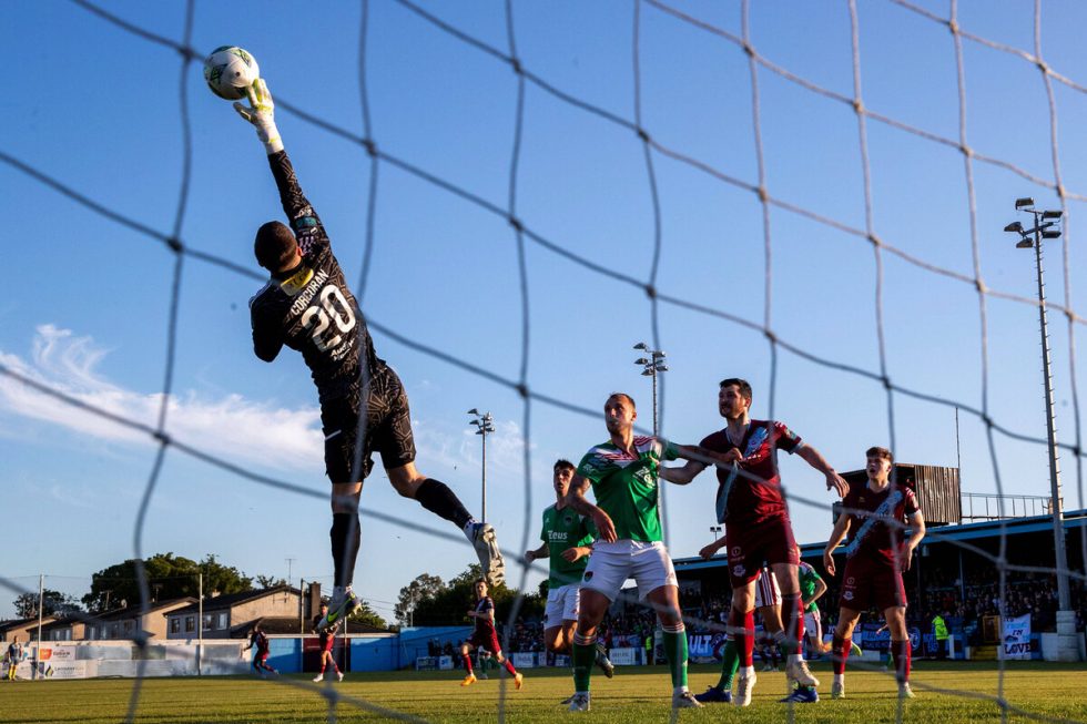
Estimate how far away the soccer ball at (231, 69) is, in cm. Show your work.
Edges: (203, 73), (260, 73)
Physical span ~ 24.2 cm
Apparent span = 260 - 203 = 57 px
Focal length ~ 1200 px
Distance = focal length * physical span / apparent span = 1200 * 24.2 / 57 = 509.5 cm
